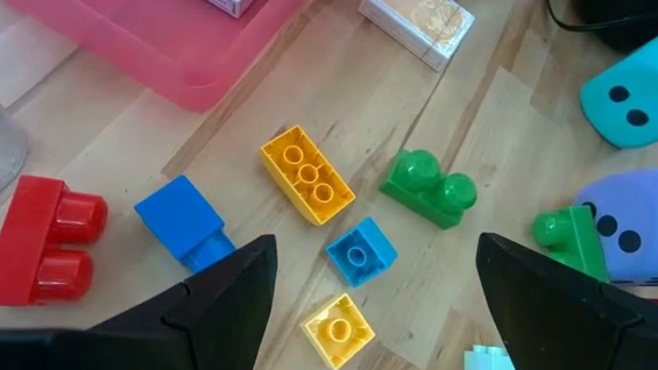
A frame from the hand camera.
Operator: Which is the closer of the two, the tabletop near (495, 121) or the surface at (29, 61)? Reply in plain English.
Robot: That's the surface at (29, 61).
Operator: What's the distance between the surface at (29, 61) and the tabletop near (495, 121)? Reply in plain English.
Robot: The distance is about 35.5 cm.
Operator: How far do you reckon the surface at (296, 162) is from the surface at (516, 274)? Reply in plain English.
Robot: It's about 18.8 cm.
Operator: What depth would a depth sensor at the camera report for the surface at (444, 84)? Reply in plain English.
Robot: It's roughly 33.4 cm from the lens.
Operator: Depth reading at the surface at (6, 272)? Reply in plain English.
Robot: Its depth is about 18.4 cm.
